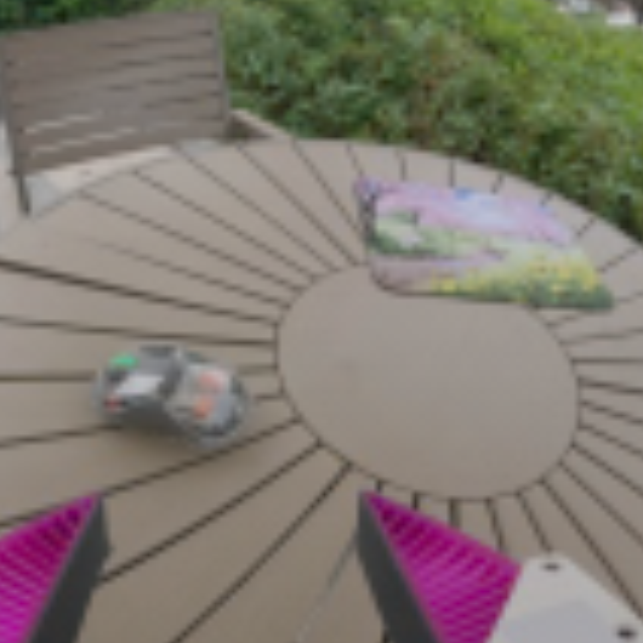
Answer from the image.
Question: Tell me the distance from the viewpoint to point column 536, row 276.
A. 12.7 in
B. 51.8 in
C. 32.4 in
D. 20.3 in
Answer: D

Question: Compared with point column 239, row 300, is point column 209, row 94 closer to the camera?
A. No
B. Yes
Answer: A

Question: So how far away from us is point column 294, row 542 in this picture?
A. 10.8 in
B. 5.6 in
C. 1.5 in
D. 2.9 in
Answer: A

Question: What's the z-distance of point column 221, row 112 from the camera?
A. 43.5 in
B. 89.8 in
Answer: A

